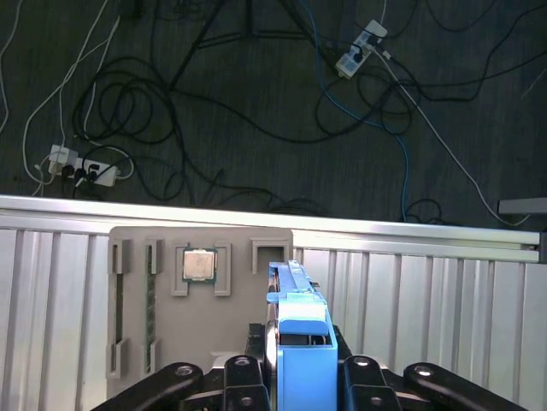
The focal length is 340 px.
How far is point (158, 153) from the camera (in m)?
1.21
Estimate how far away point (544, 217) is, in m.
1.28
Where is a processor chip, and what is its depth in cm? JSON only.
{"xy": [200, 261], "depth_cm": 36.6}
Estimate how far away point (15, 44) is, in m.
1.21
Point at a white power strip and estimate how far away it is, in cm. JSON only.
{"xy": [348, 64], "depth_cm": 123.9}
